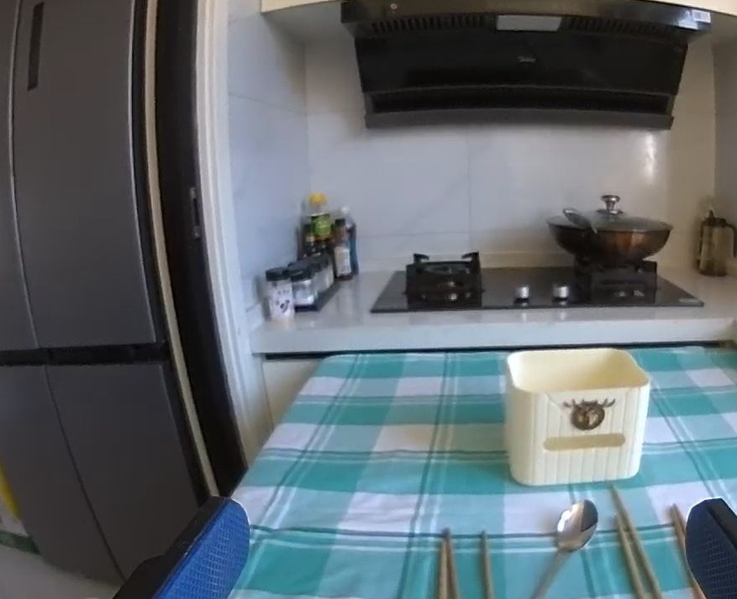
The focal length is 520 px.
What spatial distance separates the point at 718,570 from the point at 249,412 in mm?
1070

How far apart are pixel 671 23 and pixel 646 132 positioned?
1.481 ft

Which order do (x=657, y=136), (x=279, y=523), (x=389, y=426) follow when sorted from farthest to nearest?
(x=657, y=136)
(x=389, y=426)
(x=279, y=523)

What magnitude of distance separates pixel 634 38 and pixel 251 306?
116.0cm

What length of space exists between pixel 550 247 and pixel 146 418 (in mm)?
1218

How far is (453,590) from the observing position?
41.4cm

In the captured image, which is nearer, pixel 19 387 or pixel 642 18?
pixel 642 18

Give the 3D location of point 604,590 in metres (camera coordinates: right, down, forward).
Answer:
(0.205, 0.261, 0.377)

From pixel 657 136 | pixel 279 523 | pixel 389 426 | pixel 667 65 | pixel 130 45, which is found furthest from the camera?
pixel 657 136

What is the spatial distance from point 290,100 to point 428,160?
0.444 m

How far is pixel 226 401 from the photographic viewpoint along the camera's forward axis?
1058 millimetres

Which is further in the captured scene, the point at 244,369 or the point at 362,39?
the point at 362,39

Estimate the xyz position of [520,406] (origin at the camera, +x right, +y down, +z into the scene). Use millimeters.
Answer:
(166, 117, 543)

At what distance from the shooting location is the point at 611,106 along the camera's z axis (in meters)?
1.268

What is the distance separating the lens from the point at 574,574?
40.7 cm

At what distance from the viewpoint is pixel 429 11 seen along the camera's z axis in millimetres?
1062

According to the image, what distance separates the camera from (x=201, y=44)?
889 millimetres

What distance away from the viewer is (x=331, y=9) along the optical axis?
1.152 m

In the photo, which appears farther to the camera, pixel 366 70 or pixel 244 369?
pixel 366 70

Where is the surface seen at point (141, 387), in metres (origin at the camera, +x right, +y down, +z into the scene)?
(-0.528, 0.186, 1.101)

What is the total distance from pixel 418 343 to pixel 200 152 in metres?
0.573

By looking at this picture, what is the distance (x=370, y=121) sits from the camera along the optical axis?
1.422 metres

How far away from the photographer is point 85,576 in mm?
1374
